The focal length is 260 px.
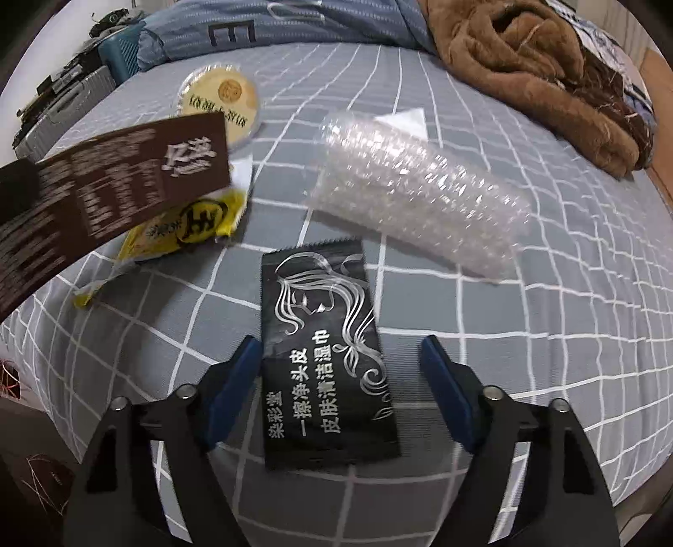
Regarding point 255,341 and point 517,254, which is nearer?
point 255,341

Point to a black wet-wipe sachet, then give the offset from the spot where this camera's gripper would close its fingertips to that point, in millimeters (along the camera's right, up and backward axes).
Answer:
(326, 354), offset (-9, -2, 9)

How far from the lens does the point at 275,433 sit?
0.097 m

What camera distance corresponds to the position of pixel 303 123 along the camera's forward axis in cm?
22.3

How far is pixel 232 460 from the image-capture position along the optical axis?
9.0 centimetres

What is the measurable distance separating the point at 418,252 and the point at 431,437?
106mm

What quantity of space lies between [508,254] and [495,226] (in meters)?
0.022

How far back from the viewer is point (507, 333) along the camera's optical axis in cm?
12.9

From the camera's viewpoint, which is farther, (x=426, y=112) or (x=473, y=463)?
(x=426, y=112)

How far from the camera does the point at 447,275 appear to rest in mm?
148

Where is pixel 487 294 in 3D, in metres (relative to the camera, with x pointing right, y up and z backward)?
(0.089, -0.012, -0.142)

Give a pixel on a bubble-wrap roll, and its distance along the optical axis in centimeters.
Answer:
(421,194), 13.6 centimeters

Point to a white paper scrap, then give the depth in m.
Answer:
(406, 120), 0.161 m

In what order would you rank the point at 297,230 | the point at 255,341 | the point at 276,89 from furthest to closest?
the point at 276,89, the point at 297,230, the point at 255,341

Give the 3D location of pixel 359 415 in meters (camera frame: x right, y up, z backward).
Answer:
(0.008, -0.063, -0.104)

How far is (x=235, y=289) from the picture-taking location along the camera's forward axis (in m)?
0.139

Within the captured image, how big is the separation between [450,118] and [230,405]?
1.116 feet

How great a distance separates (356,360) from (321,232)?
81 millimetres

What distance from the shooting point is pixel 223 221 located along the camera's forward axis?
0.153 m

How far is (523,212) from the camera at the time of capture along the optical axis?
12.6 cm
